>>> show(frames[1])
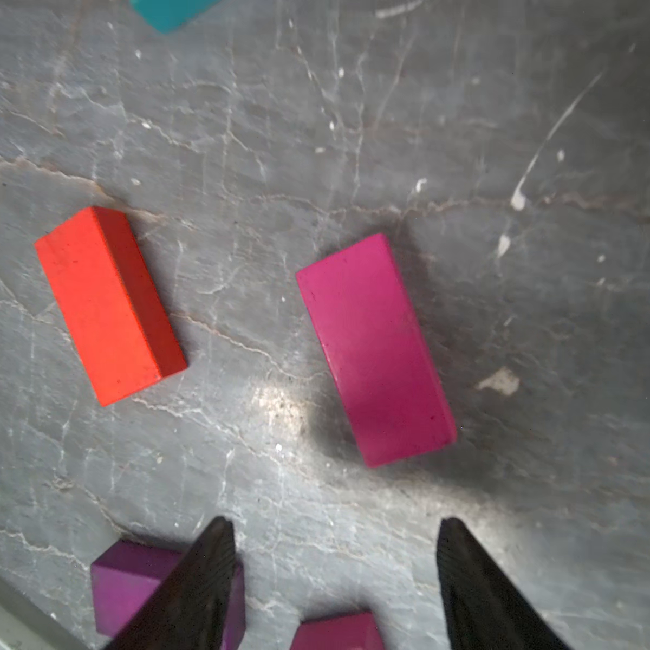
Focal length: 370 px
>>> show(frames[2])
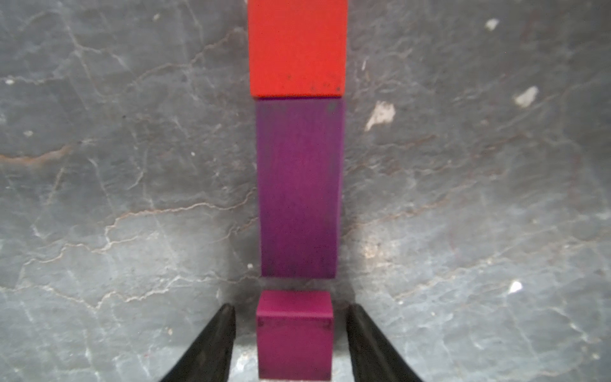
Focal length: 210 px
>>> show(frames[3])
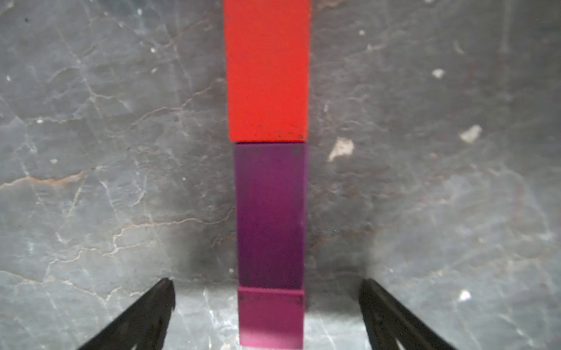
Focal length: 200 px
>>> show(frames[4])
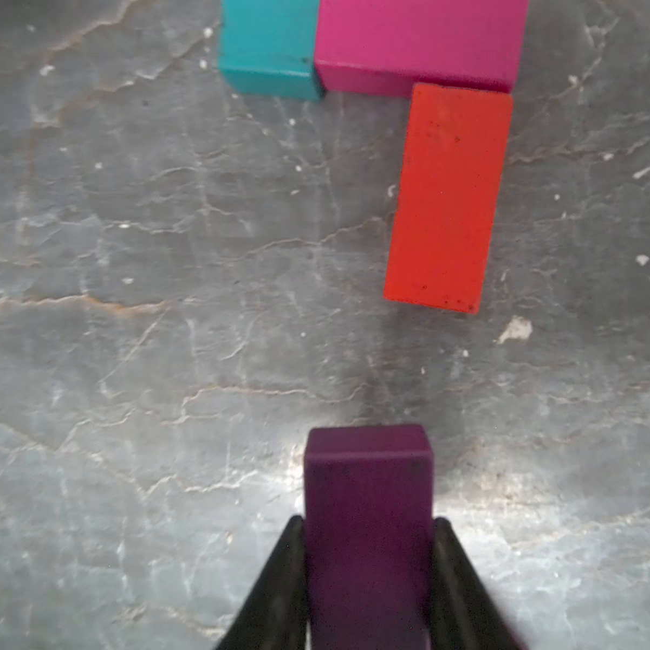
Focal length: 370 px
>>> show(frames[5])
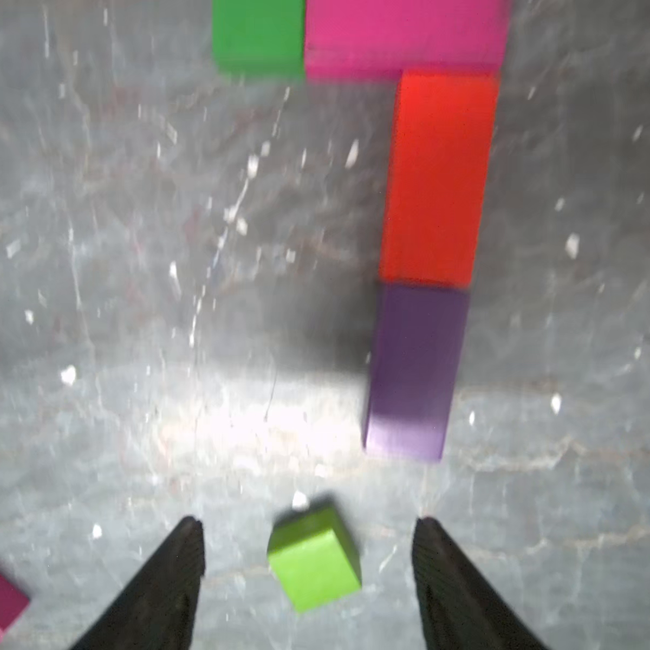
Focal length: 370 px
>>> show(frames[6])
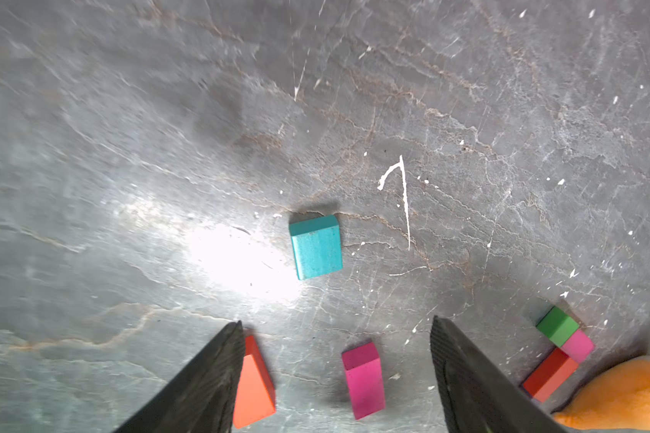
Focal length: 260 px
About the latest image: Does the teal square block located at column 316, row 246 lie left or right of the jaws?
left

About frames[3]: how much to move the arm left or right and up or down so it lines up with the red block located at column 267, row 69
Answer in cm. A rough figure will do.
0 cm left / 9 cm up

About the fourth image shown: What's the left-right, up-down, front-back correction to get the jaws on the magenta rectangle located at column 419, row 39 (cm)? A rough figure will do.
1 cm right / 11 cm up / 7 cm forward

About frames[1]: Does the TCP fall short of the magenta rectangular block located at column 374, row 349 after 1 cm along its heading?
yes

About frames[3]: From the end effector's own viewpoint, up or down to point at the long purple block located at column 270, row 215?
up

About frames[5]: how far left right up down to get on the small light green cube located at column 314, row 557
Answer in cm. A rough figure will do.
0 cm left / 6 cm down

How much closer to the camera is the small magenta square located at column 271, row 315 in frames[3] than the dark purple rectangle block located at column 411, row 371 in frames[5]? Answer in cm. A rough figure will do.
4 cm

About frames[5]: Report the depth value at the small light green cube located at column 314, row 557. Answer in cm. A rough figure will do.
15 cm

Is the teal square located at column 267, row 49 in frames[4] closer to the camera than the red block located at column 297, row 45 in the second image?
no

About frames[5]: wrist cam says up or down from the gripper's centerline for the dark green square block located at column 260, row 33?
up

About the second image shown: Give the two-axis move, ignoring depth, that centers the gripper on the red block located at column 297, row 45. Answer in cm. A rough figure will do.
0 cm left / 10 cm up

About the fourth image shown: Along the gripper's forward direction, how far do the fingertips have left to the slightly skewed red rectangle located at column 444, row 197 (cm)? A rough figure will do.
5 cm

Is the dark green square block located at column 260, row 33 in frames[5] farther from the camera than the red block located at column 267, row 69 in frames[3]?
yes

